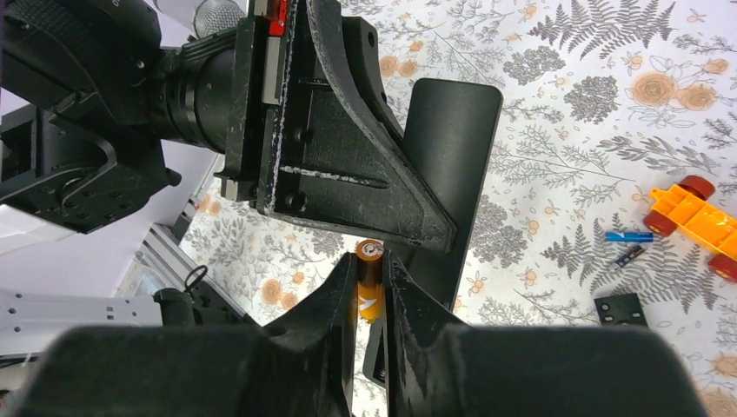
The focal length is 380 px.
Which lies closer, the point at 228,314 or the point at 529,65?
the point at 529,65

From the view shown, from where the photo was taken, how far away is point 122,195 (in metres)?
0.233

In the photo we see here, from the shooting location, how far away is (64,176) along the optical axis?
0.687 ft

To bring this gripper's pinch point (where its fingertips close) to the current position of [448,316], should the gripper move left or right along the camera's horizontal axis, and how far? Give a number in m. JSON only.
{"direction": "right", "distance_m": 0.017}

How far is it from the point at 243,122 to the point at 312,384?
0.136 metres

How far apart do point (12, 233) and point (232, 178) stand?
0.175 m

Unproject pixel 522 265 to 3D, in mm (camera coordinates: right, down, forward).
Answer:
(177, 62, 441)

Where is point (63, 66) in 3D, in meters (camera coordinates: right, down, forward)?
(-0.142, -0.067, 0.171)

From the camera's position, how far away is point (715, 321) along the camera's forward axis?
0.352 metres

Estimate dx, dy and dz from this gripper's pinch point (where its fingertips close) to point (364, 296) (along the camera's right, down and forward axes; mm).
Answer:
(-2, 15, 1)

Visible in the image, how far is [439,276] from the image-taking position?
168 mm

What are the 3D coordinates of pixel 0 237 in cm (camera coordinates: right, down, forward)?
(-23.0, 1.5, 23.0)

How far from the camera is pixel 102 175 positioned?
21.1cm

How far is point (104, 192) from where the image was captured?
0.733ft

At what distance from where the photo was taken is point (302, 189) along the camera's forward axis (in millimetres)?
178

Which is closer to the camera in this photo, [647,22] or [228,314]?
[647,22]

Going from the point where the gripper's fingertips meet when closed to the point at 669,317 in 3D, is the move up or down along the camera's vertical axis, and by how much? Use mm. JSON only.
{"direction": "down", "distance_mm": 85}

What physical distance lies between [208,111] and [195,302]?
1.807 feet

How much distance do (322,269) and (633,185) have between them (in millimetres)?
410

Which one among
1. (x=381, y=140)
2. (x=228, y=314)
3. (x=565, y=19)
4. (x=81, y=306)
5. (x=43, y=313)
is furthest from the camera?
(x=228, y=314)

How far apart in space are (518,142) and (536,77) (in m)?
0.091

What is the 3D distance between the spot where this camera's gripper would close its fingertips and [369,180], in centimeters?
3.5

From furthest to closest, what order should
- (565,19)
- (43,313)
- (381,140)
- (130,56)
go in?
1. (565,19)
2. (43,313)
3. (130,56)
4. (381,140)

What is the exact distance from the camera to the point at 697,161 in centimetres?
38.7

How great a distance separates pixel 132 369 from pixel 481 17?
2.037 feet

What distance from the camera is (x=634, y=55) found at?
439 millimetres
